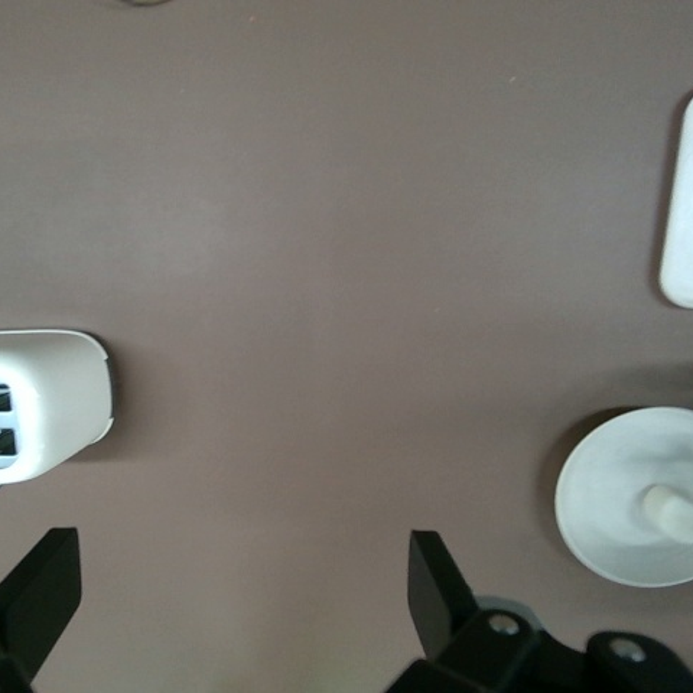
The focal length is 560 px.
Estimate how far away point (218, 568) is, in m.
0.676
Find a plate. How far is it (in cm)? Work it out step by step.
Position in the image: (612, 542)
Edge pixels: (645, 409), (645, 586)
Size in pixels = 586 - 409 = 177 px
True size: about 19.8 cm
Depth = focal length * true size / size in pixels = 560 * 19.8 / 177 = 62.6 cm
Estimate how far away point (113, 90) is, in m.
0.610
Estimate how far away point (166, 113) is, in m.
0.608
